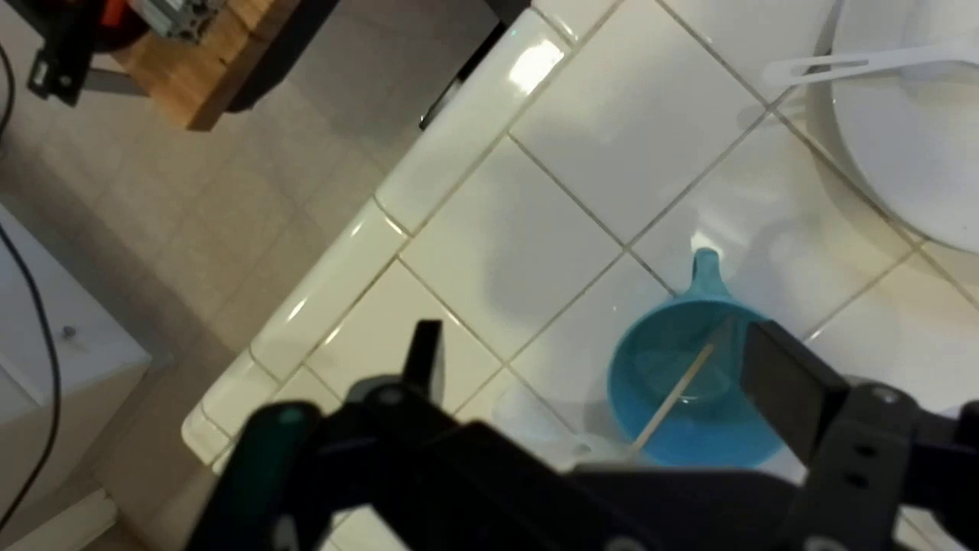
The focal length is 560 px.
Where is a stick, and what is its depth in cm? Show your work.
Location: (674, 399)
Opposite edges: (630, 456), (712, 344)
Apparent size = √((712 − 630)² + (456 − 344)²) = 139 px
Physical size ≈ 8.2 cm
Depth = focal length × physical size ÷ apparent size = 560 × 8.2 ÷ 139 = 33.0 cm
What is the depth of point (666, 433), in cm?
32.1
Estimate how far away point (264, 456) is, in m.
0.096
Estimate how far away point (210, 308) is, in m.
1.526
